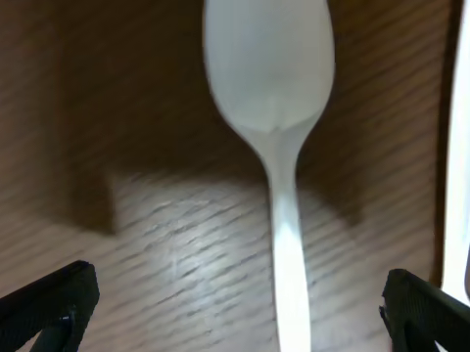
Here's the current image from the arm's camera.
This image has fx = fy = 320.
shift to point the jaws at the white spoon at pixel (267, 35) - Right by 0 inches and up by 3 inches.
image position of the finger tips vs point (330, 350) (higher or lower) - Higher.
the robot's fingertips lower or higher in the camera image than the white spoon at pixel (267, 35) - Lower.
